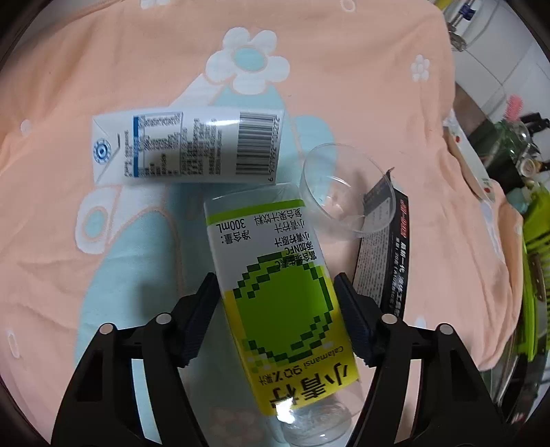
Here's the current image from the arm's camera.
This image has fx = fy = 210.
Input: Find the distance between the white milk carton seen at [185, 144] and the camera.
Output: 3.5in
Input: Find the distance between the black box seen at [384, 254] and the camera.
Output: 4.5in
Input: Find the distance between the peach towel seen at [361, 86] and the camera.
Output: 9.0in
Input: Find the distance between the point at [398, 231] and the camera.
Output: 4.6in
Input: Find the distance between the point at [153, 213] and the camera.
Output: 5.2in
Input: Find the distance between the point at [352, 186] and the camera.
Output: 6.9in
